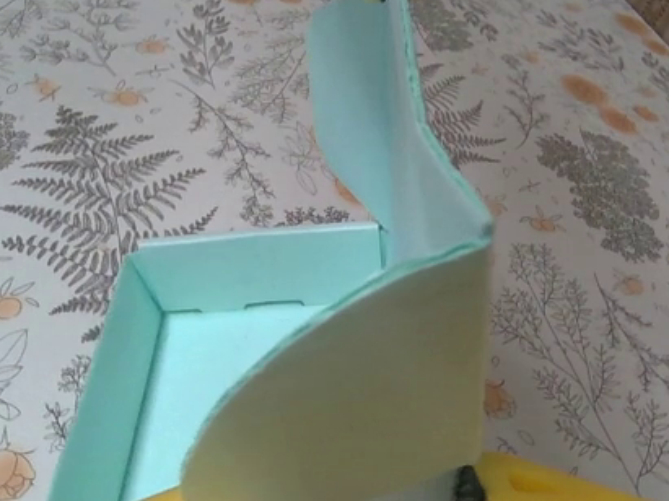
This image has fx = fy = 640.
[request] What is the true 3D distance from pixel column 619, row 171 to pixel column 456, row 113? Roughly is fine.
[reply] ~12 cm.
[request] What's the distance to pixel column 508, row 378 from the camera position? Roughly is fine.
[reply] ~30 cm.
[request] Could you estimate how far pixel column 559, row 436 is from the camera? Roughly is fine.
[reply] ~29 cm.
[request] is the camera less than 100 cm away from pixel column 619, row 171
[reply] Yes.
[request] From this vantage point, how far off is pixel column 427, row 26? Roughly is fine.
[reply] ~52 cm.
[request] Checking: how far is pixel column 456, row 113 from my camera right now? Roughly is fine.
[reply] ~44 cm.
